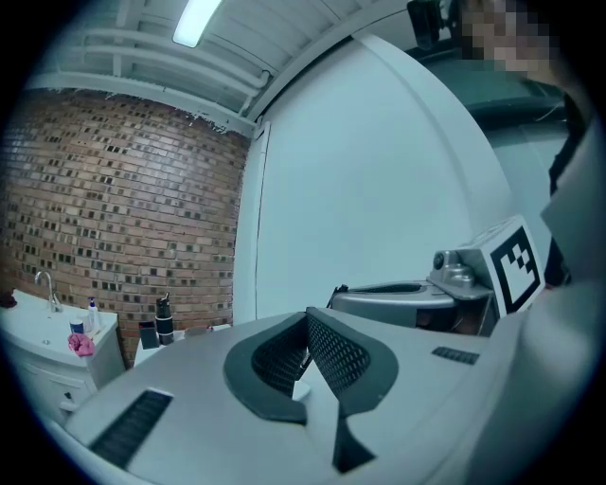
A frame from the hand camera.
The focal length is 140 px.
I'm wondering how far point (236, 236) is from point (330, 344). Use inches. 46.6 in
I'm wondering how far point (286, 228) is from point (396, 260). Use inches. 18.1 in
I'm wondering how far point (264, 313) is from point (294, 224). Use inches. 18.8 in
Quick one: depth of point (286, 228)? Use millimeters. 643 mm
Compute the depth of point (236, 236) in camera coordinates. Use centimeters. 110.3 cm
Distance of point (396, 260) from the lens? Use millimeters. 323 mm
